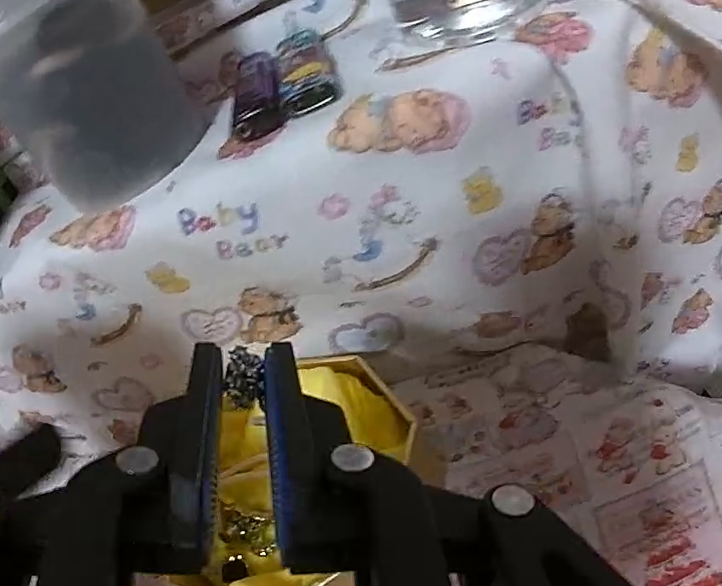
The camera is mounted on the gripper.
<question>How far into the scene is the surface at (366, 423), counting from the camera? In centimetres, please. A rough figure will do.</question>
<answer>Approx. 21 cm.</answer>
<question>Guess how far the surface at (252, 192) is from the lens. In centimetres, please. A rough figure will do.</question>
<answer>Approx. 18 cm.</answer>
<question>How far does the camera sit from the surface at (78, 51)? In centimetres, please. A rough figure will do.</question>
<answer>Approx. 16 cm.</answer>
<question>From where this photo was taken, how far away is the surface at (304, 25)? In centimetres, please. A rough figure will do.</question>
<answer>Approx. 24 cm.</answer>
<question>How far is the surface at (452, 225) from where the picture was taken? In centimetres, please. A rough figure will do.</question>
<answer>Approx. 20 cm.</answer>
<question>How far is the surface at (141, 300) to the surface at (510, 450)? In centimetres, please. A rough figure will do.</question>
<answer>Approx. 18 cm.</answer>
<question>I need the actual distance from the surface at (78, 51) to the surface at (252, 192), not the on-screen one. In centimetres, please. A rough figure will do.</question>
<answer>Approx. 9 cm.</answer>
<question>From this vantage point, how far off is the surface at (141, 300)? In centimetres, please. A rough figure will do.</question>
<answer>Approx. 22 cm.</answer>
